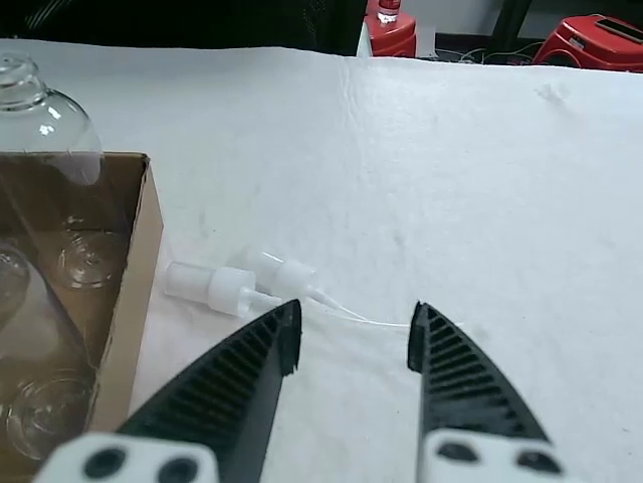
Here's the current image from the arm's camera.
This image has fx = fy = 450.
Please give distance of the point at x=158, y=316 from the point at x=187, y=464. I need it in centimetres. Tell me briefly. That's roughly 18.3 centimetres.
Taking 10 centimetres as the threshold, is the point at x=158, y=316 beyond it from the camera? yes
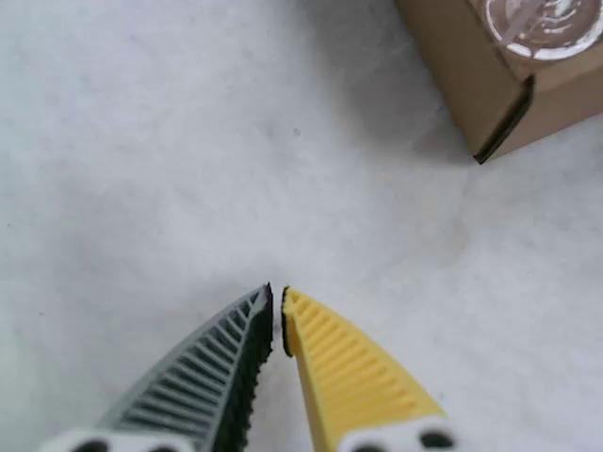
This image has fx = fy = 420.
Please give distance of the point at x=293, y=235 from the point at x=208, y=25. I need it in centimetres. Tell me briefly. That's roughly 8.5 centimetres.
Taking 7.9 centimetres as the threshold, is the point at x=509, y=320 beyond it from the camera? yes
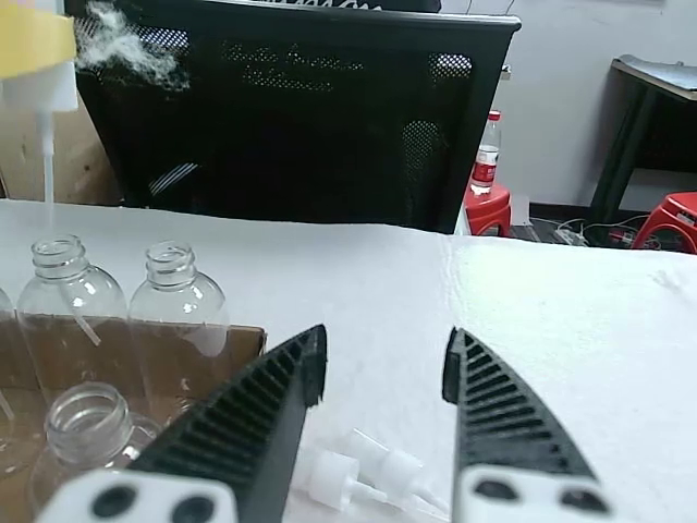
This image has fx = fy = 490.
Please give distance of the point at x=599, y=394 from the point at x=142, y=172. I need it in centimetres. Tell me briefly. That's roughly 59.8 centimetres.
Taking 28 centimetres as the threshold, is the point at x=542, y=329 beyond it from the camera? yes
